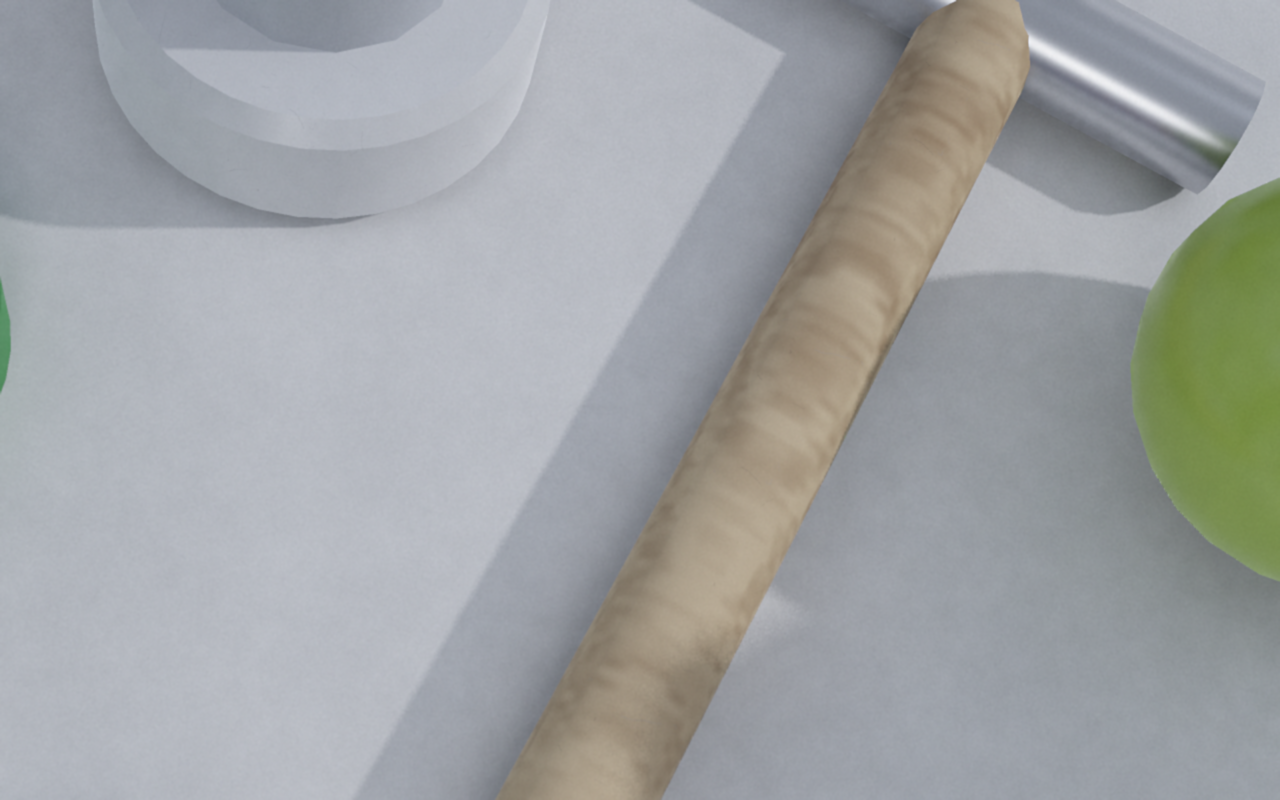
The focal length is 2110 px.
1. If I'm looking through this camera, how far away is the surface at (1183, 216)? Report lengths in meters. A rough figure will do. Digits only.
0.44
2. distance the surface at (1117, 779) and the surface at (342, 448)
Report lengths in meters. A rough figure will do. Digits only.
0.16
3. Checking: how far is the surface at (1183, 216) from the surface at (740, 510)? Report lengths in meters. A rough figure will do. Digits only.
0.13
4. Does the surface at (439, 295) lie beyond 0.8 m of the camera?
Nope
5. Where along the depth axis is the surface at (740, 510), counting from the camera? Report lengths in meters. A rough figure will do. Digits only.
0.37
